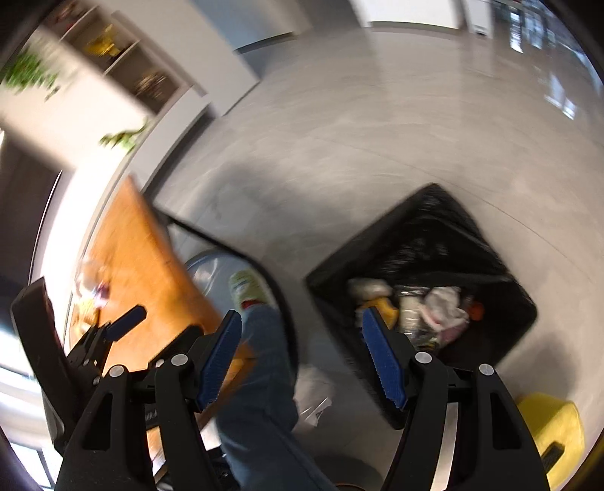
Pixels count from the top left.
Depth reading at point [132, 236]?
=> Its depth is about 34.8 centimeters.
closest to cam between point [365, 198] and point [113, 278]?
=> Point [113, 278].
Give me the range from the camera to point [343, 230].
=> I'd estimate 63.6 centimeters.
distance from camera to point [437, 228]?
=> Maybe 40.5 centimeters.
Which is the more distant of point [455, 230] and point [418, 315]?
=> Point [418, 315] lies farther out.
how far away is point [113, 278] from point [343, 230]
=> Straight line: 58.4 centimeters.
